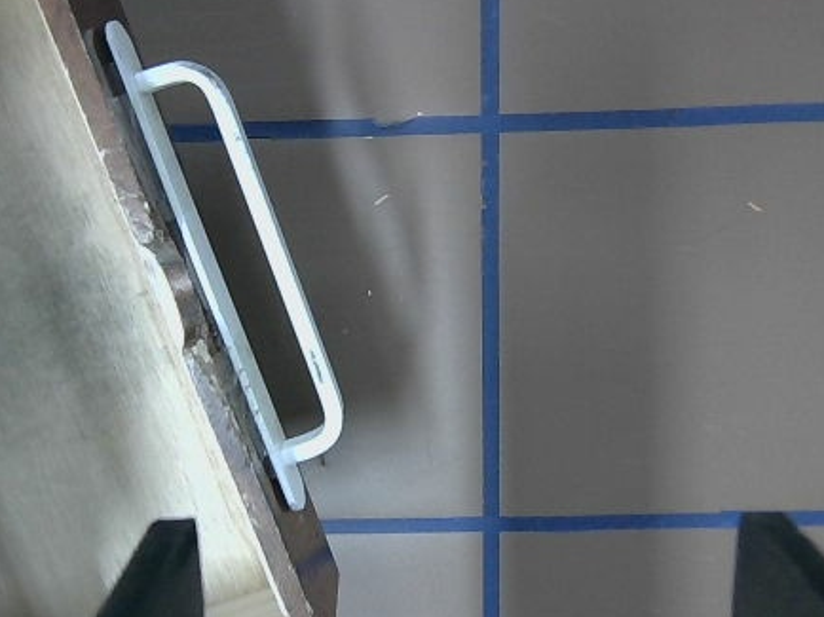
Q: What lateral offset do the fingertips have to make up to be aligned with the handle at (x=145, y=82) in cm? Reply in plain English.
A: That's 11.1 cm to the left.
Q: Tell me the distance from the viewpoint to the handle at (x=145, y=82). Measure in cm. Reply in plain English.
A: Close to 32.9 cm.
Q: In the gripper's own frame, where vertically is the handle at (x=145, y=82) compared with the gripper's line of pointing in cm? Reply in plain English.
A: Shift 8.9 cm up to line up.
